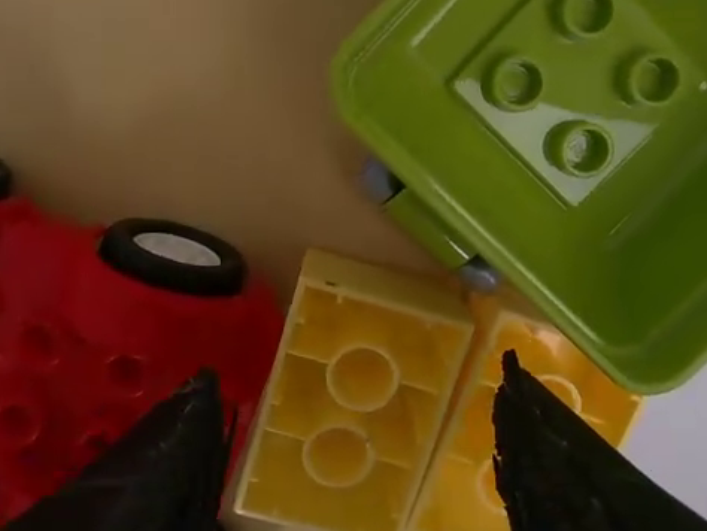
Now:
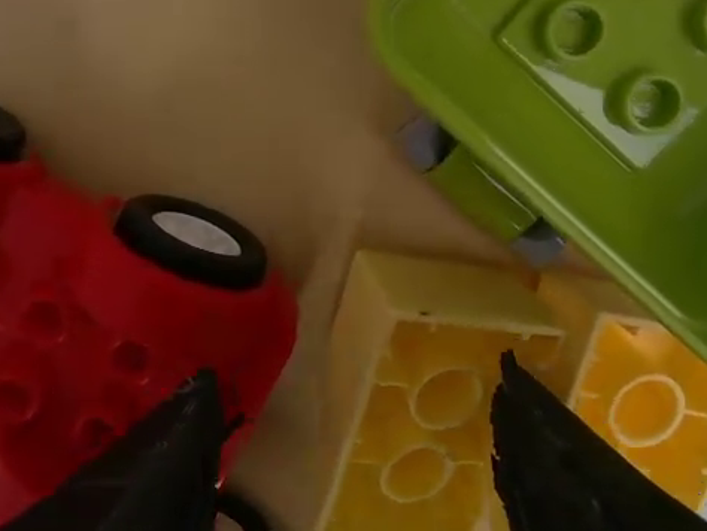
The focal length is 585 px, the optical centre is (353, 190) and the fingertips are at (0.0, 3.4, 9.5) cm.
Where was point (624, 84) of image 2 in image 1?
[561, 131]
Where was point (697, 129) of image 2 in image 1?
[623, 173]
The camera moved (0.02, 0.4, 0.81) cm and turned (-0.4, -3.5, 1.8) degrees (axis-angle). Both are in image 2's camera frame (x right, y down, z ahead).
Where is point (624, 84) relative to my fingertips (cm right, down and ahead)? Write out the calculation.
Match in image 1: (561, 131)
Lens distortion: small
With the camera's turn undone = (561, 131) rotated by (0.4, 3.5, -1.8) degrees = (600, 118)
Parallax in y = 118 - 84 = 34 px
Pixels from centre = 118 - 190 = -72 px
Depth = (focal length * move down - pixels from centre * move ahead) / parallax = (585 * 0.4 - (-72) * 0.81) / 34 = (234 - (-58.32)) / 34 = 292.32 / 34 = 8.6 cm
Right of the camera = (x - centre x) * depth / focal length = (624 - 353) * 8.6 / 585 = 4.0 cm
Down from the camera = (y - centre y) * depth / focal length = (84 - 190) * 8.6 / 585 = -1.6 cm
Offset = (right, down, depth) - fingertips = (4.0, -1.6, 8.6) - (0.0, 3.4, 9.5) = (4.0, -5.0, -0.9) cm
Between the fingers? no
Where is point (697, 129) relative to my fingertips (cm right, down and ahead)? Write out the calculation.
Match in image 1: (623, 173)
Lens distortion: small
With the camera's turn undone = (623, 173) rotated by (0.4, 3.5, -1.8) degrees = (667, 159)
Parallax in x = 667 - 697 = -30 px
Pixels from centre = 667 - 353 = 314 px
Depth = (focal length * move right - pixels from centre * move ahead) / parallax = (585 * 0.02 - 314 * 0.81) / (-30) = (11.7 - 254.34) / (-30) = -242.64 / (-30) = 8.1 cm
Right of the camera = (x - centre x) * depth / focal length = (697 - 353) * 8.1 / 585 = 4.8 cm
Down from the camera = (y - centre y) * depth / focal length = (129 - 190) * 8.1 / 585 = -0.8 cm
Offset = (right, down, depth) - fingertips = (4.8, -0.8, 8.1) - (0.0, 3.4, 9.5) = (4.8, -4.2, -1.4) cm
Between the fingers? no
